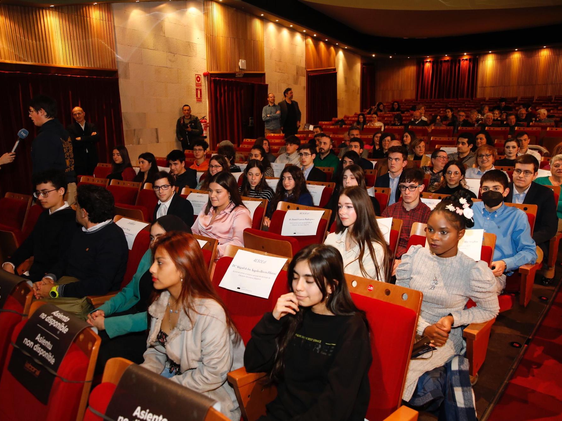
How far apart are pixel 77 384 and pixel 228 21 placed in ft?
35.3

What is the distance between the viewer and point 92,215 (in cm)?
280

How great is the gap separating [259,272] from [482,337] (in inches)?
47.4

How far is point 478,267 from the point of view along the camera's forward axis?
206 centimetres

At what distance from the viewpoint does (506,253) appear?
3.08m

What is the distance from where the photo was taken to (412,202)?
11.3ft

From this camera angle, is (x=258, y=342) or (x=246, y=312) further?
(x=246, y=312)

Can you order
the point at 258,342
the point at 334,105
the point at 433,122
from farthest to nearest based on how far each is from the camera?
1. the point at 334,105
2. the point at 433,122
3. the point at 258,342

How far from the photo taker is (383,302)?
1.74 m

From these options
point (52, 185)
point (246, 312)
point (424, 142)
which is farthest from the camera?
point (424, 142)

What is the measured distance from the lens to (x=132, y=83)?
887cm

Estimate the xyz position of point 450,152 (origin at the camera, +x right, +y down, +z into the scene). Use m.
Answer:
(2.74, -0.95, 6.75)

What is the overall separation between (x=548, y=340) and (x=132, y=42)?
348 inches

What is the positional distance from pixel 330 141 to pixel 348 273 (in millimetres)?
4284

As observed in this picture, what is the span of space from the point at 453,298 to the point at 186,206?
249cm

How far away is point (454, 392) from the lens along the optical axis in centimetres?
191

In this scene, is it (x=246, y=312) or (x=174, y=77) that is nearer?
(x=246, y=312)

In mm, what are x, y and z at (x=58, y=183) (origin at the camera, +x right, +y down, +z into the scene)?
(-1686, -204, 3198)

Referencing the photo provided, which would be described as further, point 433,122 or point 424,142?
point 433,122

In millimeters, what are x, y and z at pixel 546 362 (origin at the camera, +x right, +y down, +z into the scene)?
(1742, 999, 2728)

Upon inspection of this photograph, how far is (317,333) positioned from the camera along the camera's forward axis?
1.63 metres

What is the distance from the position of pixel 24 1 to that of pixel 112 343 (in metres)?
6.93

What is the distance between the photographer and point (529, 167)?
382cm
